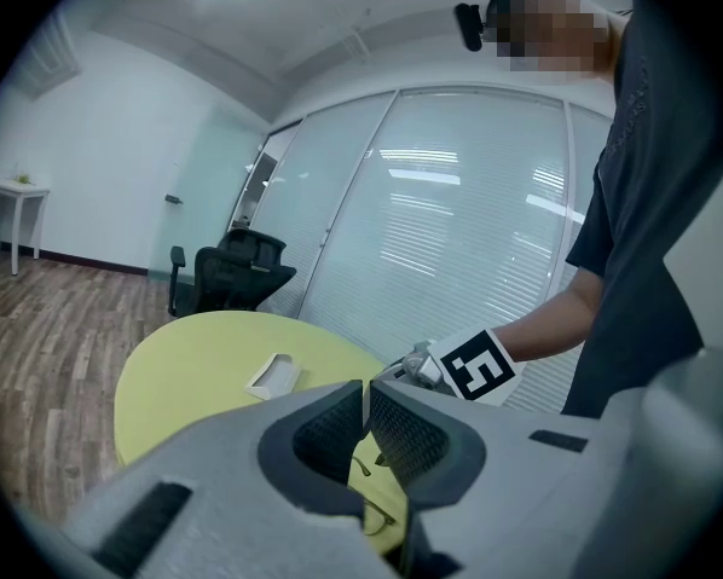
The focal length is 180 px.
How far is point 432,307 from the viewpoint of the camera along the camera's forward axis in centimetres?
71.4

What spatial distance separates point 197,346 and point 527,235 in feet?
3.750

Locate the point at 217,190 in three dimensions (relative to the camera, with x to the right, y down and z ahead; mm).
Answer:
(-1907, -1316, 1869)

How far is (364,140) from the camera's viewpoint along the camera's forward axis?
3.350ft

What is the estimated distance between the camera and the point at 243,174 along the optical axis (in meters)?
2.063

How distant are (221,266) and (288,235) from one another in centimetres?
66.7

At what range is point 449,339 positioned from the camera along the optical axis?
16.5 centimetres

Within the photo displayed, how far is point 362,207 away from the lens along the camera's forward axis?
0.954 m

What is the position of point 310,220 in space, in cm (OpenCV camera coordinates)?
(-34.5, -46.4, 116.0)

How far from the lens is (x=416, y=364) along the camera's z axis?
0.609 ft

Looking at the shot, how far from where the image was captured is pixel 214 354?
37.5 cm

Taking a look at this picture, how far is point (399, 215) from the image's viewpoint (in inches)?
32.90

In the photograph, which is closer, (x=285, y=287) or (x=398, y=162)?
(x=398, y=162)

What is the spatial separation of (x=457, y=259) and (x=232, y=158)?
2.924 meters

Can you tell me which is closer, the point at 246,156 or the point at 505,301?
the point at 505,301

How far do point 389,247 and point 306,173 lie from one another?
1.029 metres

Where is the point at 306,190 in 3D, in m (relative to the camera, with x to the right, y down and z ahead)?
(-0.412, -0.744, 1.241)

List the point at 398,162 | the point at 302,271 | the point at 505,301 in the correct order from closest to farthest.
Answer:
the point at 505,301
the point at 398,162
the point at 302,271

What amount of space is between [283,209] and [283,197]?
0.456 ft

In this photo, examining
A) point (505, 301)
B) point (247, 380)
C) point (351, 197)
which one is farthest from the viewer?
point (351, 197)

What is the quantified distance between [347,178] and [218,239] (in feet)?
7.251

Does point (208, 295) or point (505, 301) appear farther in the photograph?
point (208, 295)

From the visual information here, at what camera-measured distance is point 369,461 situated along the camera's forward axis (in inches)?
11.01
